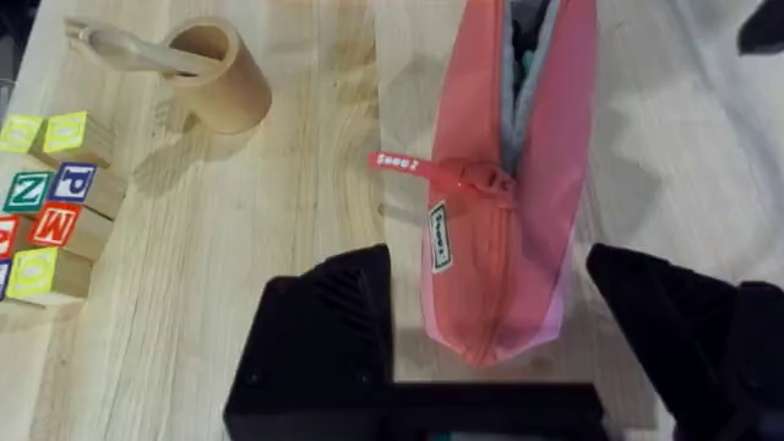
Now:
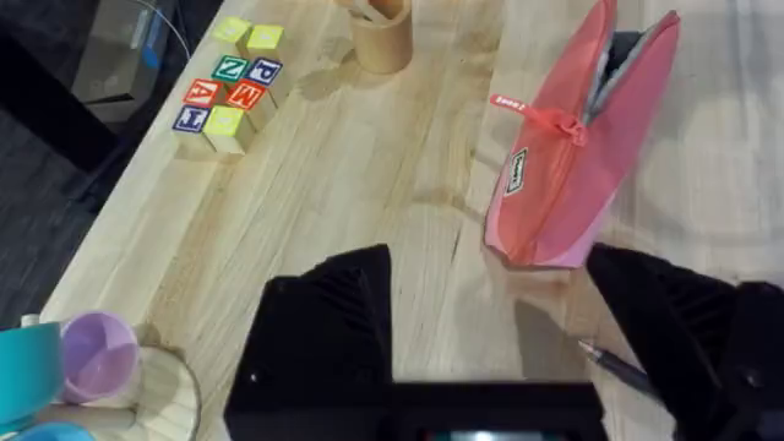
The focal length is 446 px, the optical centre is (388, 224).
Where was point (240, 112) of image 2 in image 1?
[53, 251]
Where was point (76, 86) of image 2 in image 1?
out of view
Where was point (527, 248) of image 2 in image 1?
[485, 348]
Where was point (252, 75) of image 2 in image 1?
[59, 192]
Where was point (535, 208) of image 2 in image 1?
[478, 304]
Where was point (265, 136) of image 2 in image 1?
[105, 266]
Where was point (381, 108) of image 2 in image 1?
[249, 180]
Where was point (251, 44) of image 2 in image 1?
[49, 147]
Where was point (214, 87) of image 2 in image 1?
[11, 225]
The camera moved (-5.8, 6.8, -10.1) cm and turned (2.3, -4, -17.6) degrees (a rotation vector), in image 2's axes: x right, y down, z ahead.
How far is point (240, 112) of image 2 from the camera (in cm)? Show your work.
Same point in image 1: (53, 251)
Lens distortion: small
Without the rotation = (53, 251) rotated by (-2.3, 4, 17.6) degrees = (104, 174)
Disparity in x = 104 - 240 = -136 px
Pixels from centre = 104 - 388 = -284 px
Depth = (focal length · move right - pixels from centre · move ahead) / disparity = (446 · (-5.8) - (-284) · (-10.1)) / (-136) = (-2586.8 - 2868.4) / (-136) = -5455.2 / (-136) = 40.1 cm
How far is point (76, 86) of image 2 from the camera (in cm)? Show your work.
Same point in image 1: out of view, so can't triangulate
Depth ≈ 144.8 cm
